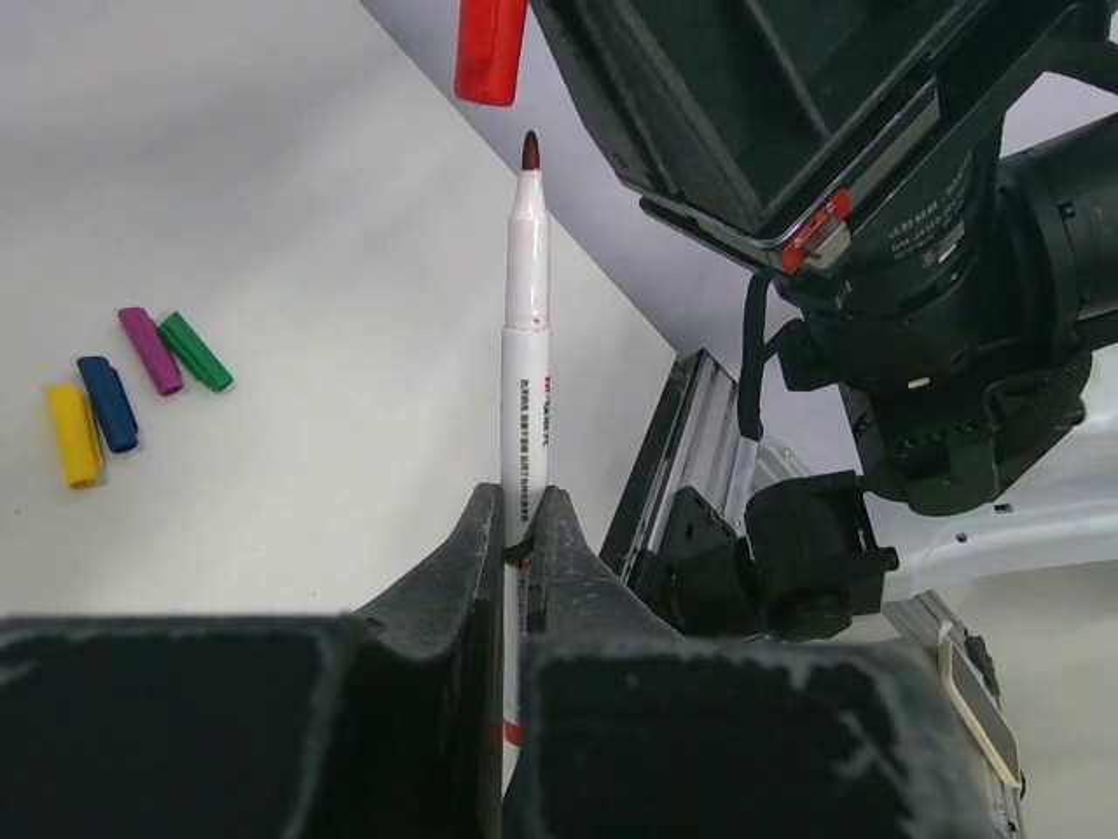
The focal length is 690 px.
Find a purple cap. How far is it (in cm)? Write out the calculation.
Pixel: (142, 331)
Edges: (130, 308), (174, 391)
Apparent size = √((174 − 130)² + (391 − 308)²) = 94 px
Actual size ≈ 4.3 cm
Distance = focal length × actual size ÷ apparent size = 690 × 4.3 ÷ 94 = 31.6 cm
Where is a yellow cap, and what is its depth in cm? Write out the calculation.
Pixel: (75, 432)
Edges: (65, 384), (88, 487)
Apparent size = √((88 − 65)² + (487 − 384)²) = 106 px
Actual size ≈ 4.4 cm
Distance = focal length × actual size ÷ apparent size = 690 × 4.4 ÷ 106 = 28.6 cm
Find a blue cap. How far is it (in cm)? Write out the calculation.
Pixel: (114, 415)
Edges: (93, 357), (127, 450)
Apparent size = √((127 − 93)² + (450 − 357)²) = 99 px
Actual size ≈ 4.3 cm
Distance = focal length × actual size ÷ apparent size = 690 × 4.3 ÷ 99 = 30.0 cm
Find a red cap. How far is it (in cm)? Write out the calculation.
Pixel: (491, 25)
Edges: (458, 48), (519, 54)
Apparent size = √((519 − 458)² + (54 − 48)²) = 61 px
Actual size ≈ 1.0 cm
Distance = focal length × actual size ÷ apparent size = 690 × 1.0 ÷ 61 = 11.3 cm
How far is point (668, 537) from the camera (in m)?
0.503
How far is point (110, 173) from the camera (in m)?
0.337
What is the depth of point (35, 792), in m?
0.030
